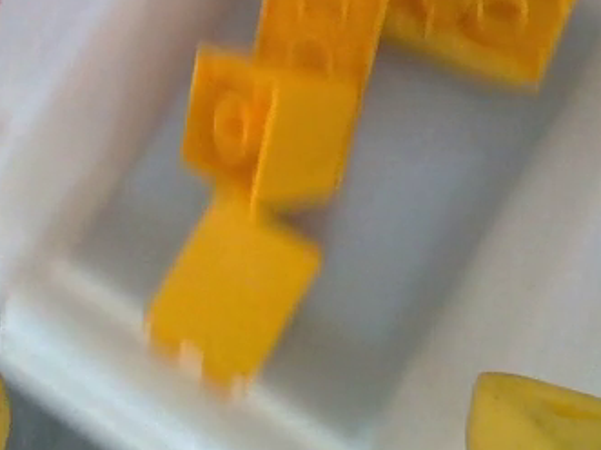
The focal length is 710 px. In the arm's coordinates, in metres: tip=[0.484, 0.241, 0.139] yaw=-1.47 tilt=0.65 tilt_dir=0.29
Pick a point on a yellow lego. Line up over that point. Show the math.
Yellow lego: pixel (482, 6)
Spot straight below the gripper: (299, 335)
Offset right in the picture ≈ 0.052 m
Offset up in the picture ≈ 0.087 m
Picture right, in the arm's axes = (cos(yaw), sin(yaw)) = (cos(-1.47), sin(-1.47)) = (0.101, -0.995)
Picture up, in the arm's axes = (-sin(yaw), cos(yaw)) = (0.995, 0.101)
Move = offset right × picture right + offset up × picture up = 0.052 × (0.101, -0.995) + 0.087 × (0.995, 0.101) = (0.092, -0.043) m
Goal = tip + move = (0.484, 0.241) + (0.092, -0.043) = (0.576, 0.198) m
Distance to move = √(0.092² + (-0.043)²) = 0.102 m
Lined up before the move (within 0.02 m)? 0.102 ≥ 0.02, so no
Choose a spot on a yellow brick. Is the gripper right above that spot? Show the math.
Yellow brick: pixel (233, 291)
Spot straight below the gripper: (299, 335)
Offset right in the picture ≈ -0.014 m
Offset up in the picture ≈ 0.012 m
Picture right, in the arm's axes = (cos(yaw), sin(yaw)) = (cos(-1.47), sin(-1.47)) = (0.101, -0.995)
Picture up, in the arm's axes = (-sin(yaw), cos(yaw)) = (0.995, 0.101)
Move = offset right × picture right + offset up × picture up = -0.014 × (0.101, -0.995) + 0.012 × (0.995, 0.101) = (0.011, 0.015) m
Goal = tip + move = (0.484, 0.241) + (0.011, 0.015) = (0.495, 0.256) m
Distance to move = √(0.011² + 0.015²) = 0.019 m
Lined up (within 0.02 m)? 0.019 < 0.02, so yes
